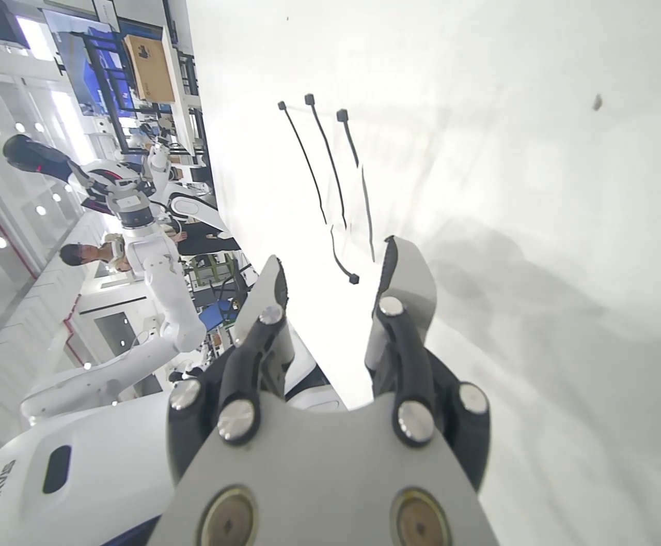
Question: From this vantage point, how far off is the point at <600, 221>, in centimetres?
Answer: 7.3

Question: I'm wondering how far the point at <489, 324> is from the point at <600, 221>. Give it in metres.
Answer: 0.058

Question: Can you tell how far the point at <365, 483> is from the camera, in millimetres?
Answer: 47

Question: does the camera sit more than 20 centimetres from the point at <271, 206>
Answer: yes

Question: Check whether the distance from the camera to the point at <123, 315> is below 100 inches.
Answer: no

